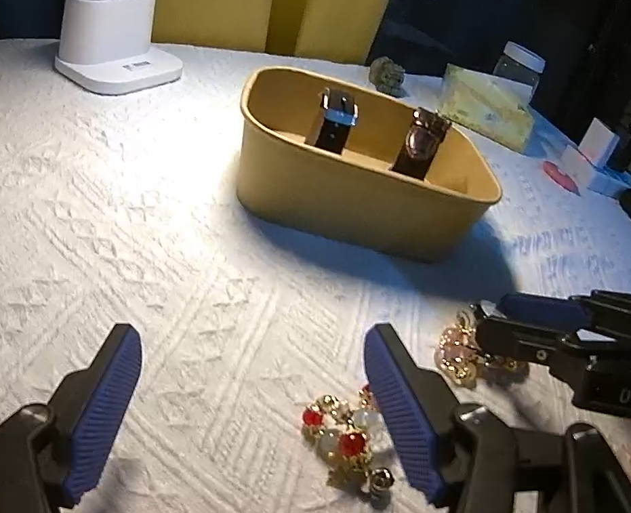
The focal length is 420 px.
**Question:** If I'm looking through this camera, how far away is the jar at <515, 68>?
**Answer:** About 50cm.

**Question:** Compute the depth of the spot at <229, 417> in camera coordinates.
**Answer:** About 15cm.

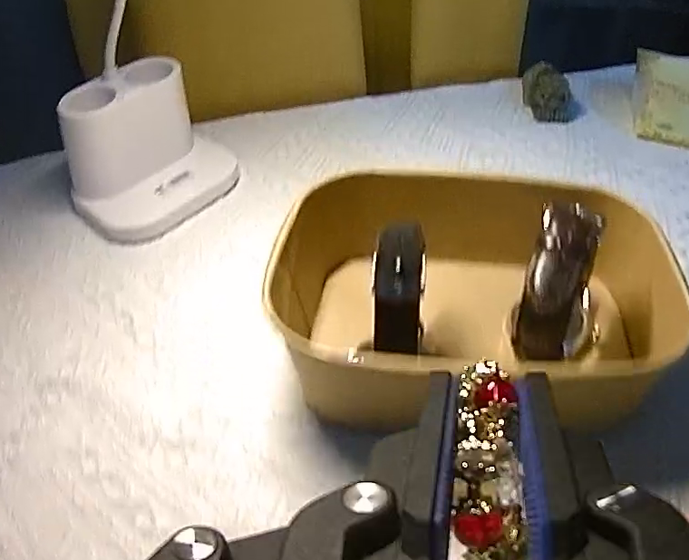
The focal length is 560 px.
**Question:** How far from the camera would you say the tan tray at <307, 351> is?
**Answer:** About 19cm.

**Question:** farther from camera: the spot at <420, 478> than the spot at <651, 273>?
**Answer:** No.

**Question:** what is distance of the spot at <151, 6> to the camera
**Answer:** About 36cm.

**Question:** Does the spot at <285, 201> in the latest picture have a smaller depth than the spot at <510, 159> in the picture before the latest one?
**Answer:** Yes.

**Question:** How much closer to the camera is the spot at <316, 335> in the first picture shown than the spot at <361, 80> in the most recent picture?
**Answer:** 27cm.

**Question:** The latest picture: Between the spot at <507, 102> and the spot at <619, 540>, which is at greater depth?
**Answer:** The spot at <507, 102>.

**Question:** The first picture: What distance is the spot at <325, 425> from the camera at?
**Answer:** About 16cm.

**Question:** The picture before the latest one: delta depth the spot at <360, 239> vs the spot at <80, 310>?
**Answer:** About 9cm.

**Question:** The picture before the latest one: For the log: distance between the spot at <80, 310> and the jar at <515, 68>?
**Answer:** About 59cm.

